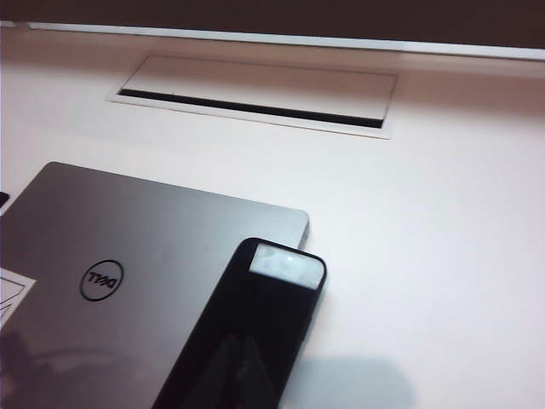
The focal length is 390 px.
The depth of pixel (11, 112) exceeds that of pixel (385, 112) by 118 mm.
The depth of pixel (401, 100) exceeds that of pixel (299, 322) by 172 mm.
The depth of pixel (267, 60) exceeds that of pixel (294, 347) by 269 mm.
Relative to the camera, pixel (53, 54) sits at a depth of 652 mm.
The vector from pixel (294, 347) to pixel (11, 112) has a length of 550 mm.
